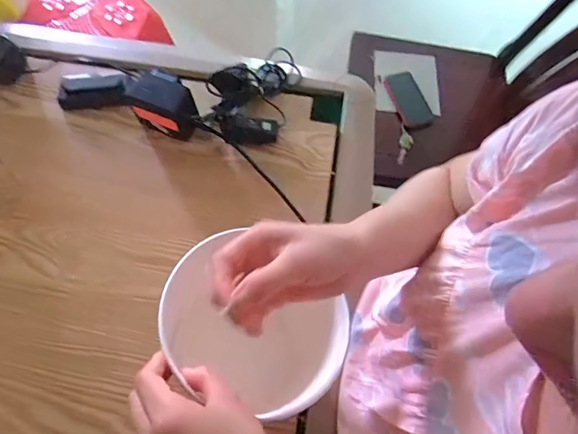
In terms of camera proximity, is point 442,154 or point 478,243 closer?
point 478,243

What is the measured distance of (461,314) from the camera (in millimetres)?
317

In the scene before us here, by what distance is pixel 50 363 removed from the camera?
1.515 feet

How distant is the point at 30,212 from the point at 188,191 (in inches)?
8.03

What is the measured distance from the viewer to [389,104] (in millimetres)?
1001

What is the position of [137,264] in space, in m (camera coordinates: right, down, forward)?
(-0.189, 0.059, 0.505)

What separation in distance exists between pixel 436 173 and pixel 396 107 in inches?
24.58

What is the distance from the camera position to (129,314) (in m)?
0.481

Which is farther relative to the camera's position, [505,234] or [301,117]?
[301,117]

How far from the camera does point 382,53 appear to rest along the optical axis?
40.90 inches

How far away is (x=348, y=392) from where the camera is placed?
1.483ft

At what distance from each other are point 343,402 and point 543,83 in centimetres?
81.6

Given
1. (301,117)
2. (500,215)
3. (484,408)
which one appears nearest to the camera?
(484,408)

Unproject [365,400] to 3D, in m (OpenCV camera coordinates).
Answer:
(0.083, 0.199, 0.439)

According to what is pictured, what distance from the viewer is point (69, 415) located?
1.445ft

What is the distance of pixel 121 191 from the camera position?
1.806 ft

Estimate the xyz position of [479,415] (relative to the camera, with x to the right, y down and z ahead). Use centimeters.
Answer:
(13.2, 13.7, 28.0)

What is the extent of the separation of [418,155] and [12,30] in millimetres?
844

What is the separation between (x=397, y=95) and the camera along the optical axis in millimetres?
1014

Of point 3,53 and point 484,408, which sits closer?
point 484,408

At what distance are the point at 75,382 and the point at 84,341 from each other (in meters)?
0.044

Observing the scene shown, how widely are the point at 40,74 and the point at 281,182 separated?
39.5 centimetres

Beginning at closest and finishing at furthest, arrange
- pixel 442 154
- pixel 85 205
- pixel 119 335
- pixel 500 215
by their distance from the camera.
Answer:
pixel 500 215 < pixel 119 335 < pixel 85 205 < pixel 442 154
